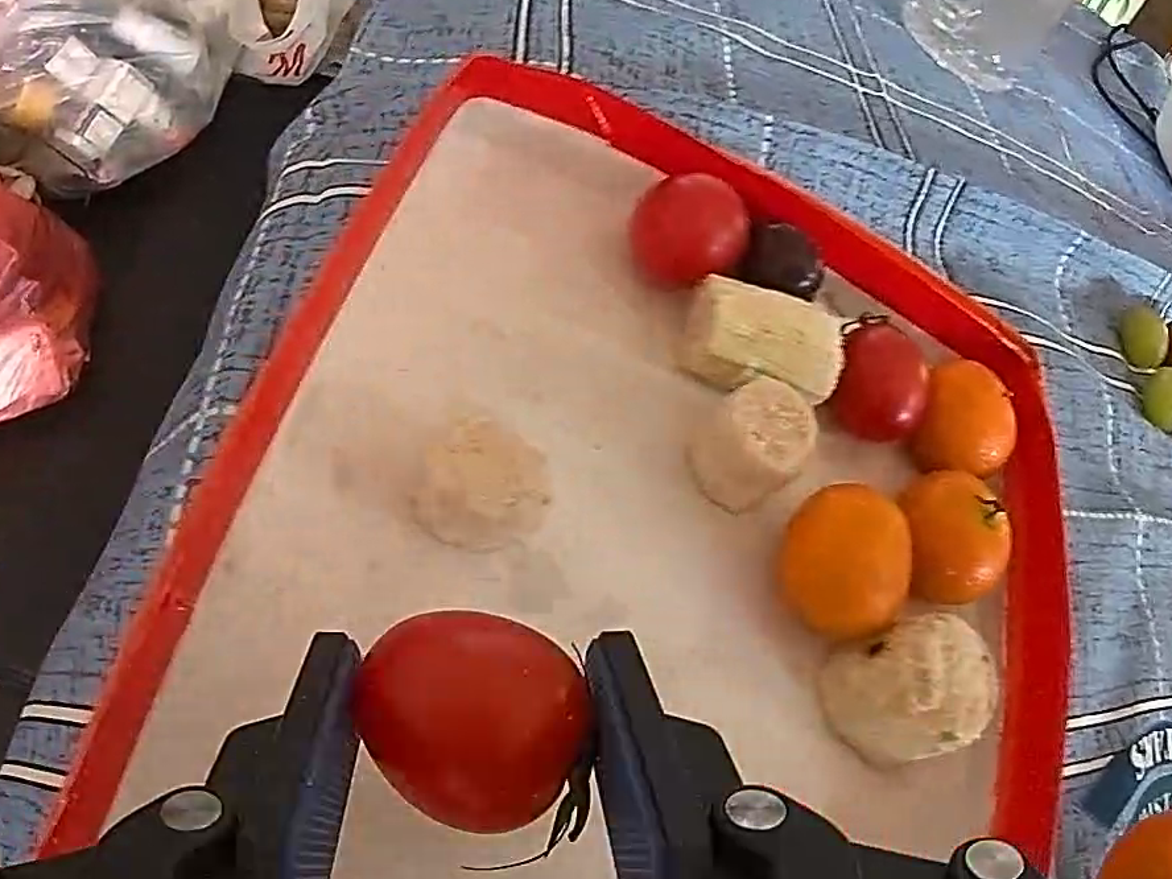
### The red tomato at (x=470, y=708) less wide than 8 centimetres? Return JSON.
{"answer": true}

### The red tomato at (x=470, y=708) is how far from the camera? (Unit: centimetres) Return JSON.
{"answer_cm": 10.3}

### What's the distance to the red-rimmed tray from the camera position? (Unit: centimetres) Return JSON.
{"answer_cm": 18.3}

